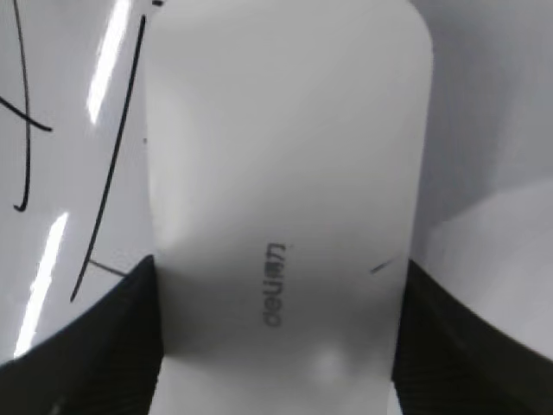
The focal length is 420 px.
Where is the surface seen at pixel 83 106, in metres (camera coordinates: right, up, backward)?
(-0.069, 0.030, -0.152)

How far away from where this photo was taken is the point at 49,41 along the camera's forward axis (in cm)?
14.7

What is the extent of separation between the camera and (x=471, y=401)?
7.3 cm

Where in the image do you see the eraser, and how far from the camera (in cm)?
[281,191], 9.2 cm

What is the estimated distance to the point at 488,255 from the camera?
0.465 ft

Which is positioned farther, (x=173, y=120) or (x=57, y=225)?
(x=57, y=225)

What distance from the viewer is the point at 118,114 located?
0.493 ft

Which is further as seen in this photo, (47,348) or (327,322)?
(327,322)

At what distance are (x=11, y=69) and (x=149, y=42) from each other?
9.5 cm

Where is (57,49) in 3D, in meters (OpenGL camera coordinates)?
(-0.076, 0.049, -0.147)

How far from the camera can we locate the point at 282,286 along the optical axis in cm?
9.8

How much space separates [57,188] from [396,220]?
0.130 metres

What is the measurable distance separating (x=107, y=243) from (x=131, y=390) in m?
0.089

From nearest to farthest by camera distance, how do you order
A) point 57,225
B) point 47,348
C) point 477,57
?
point 47,348 → point 477,57 → point 57,225

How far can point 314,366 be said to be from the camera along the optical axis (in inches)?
4.08

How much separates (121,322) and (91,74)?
9.8 cm

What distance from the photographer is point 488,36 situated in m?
0.125

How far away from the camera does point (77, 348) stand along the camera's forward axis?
0.075 meters
